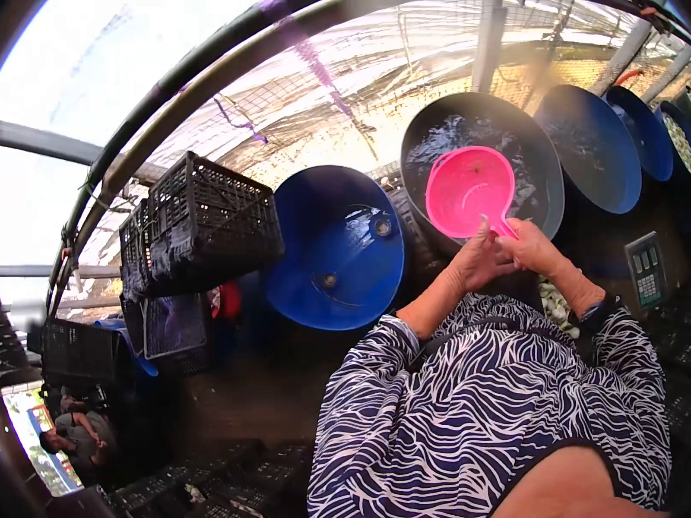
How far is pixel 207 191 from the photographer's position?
64.4cm

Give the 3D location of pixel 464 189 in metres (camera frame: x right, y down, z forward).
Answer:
(0.264, -0.154, 0.534)

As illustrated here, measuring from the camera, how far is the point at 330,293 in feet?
4.23

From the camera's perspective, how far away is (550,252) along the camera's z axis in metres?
0.29

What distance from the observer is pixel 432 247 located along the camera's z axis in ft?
3.93

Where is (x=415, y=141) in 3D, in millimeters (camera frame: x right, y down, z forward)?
(257, -439, 889)

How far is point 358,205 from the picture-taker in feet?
4.25

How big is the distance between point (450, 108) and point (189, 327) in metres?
1.45

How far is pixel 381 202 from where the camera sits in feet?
4.20

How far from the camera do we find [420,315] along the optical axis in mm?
374

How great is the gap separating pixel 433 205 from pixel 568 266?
0.32m

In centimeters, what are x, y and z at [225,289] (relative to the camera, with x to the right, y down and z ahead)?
(-59.6, 15.3, 121.5)

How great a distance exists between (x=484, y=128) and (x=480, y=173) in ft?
1.70

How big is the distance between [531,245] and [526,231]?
0.086 feet

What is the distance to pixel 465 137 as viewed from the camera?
86.1 cm

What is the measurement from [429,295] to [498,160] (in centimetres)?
29.0

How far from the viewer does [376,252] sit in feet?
4.10
